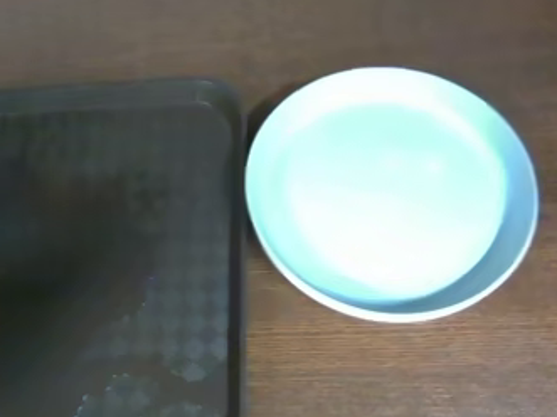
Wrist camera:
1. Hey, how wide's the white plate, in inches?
7.4
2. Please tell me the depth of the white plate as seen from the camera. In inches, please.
15.3
